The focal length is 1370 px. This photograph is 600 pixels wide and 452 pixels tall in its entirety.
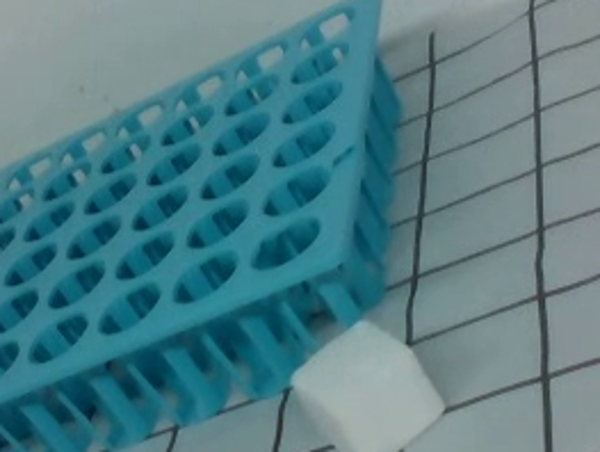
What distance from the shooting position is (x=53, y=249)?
1.828 ft

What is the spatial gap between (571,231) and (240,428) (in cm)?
13.0

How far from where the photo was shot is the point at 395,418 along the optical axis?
0.422m

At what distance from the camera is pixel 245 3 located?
0.657 meters

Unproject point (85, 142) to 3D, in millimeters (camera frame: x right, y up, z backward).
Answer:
(-104, 41, -668)

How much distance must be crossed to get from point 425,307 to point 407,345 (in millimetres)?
57

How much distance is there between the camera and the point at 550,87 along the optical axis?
21.80 inches

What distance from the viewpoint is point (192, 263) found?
1.574ft

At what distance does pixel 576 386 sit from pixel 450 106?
0.646 ft

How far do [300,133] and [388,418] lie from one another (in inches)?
5.44

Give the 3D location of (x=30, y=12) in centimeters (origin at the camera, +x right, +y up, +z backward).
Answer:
(-13.1, 10.4, -67.4)

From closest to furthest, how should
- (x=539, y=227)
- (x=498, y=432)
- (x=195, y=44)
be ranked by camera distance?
(x=498, y=432) → (x=539, y=227) → (x=195, y=44)

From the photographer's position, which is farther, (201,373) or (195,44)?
(195,44)

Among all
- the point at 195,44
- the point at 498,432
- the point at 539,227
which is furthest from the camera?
the point at 195,44

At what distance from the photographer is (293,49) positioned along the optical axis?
58.6 centimetres

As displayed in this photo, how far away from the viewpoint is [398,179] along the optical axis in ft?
1.830

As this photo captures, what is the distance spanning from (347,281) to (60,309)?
4.22 inches

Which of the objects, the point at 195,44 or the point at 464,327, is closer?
the point at 464,327

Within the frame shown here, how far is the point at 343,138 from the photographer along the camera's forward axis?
0.495m

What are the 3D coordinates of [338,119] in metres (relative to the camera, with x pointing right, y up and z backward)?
(0.014, 0.039, -0.510)

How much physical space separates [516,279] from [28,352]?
0.565ft

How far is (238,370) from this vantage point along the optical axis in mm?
482

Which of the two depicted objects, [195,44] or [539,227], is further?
[195,44]
